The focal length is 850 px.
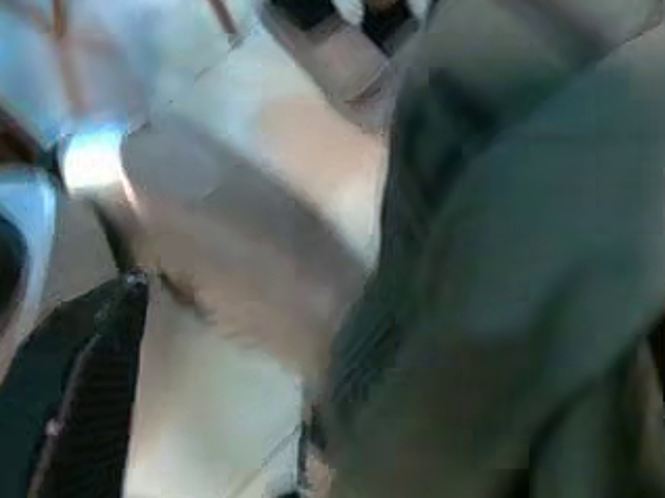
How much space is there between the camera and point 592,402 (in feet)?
0.328

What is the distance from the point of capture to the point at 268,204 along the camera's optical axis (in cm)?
43.5

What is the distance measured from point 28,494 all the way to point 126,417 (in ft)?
0.074

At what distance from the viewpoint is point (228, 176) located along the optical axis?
1.352 ft

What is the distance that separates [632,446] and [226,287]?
0.332 m

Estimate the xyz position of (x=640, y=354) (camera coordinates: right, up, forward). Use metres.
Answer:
(0.036, -0.012, 0.099)

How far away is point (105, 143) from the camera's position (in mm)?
366

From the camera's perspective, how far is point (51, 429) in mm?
79

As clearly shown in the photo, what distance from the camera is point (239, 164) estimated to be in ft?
1.401

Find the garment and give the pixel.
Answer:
(538, 243)

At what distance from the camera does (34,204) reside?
316 millimetres

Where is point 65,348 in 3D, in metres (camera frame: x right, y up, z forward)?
(-0.028, -0.010, 0.091)

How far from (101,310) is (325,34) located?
3.699 ft

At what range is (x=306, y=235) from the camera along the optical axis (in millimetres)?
458
